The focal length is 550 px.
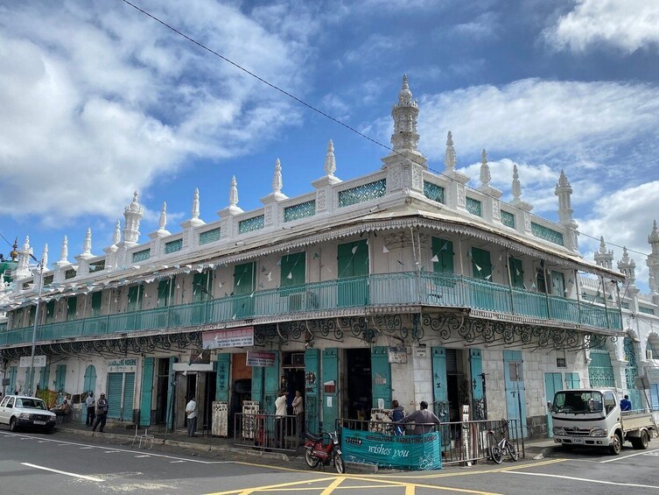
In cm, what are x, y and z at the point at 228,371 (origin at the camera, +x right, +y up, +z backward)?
(-357, -441, -1953)

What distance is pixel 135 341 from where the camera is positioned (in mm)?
23118

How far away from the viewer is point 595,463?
44.1 ft

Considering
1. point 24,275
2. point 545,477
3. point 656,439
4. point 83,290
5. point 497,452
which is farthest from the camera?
point 24,275

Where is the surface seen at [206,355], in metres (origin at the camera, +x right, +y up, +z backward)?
(-4.59, -4.00, -20.45)

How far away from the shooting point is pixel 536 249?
17203 millimetres

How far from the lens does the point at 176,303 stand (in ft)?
74.4

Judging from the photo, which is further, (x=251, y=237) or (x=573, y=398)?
(x=251, y=237)

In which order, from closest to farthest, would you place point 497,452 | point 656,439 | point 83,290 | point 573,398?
point 497,452 → point 573,398 → point 656,439 → point 83,290

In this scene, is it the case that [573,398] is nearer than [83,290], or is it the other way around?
[573,398]

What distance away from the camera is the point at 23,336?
2913 cm

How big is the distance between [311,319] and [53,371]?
65.7ft

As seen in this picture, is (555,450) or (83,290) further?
(83,290)

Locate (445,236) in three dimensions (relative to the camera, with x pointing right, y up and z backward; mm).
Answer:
(3516, 317, -16658)

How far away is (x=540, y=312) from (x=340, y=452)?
872 centimetres

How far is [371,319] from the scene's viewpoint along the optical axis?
595 inches

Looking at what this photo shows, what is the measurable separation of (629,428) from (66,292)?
23.2 m

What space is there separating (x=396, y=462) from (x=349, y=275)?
5.94m

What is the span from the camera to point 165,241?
24809 mm

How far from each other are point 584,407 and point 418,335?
535 centimetres

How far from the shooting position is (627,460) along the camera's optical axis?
14.0 m

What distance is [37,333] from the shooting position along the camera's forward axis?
27.8 m

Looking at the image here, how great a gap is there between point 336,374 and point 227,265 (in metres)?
6.72
